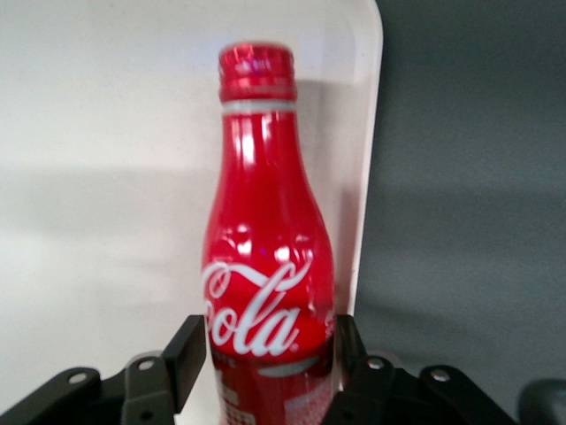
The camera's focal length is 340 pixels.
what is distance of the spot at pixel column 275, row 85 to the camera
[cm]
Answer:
about 12.1 centimeters
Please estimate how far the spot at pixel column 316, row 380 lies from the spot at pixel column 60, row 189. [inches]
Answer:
about 6.2 inches
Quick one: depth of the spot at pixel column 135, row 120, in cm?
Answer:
about 17.1 centimeters
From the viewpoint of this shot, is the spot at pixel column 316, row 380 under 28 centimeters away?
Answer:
yep
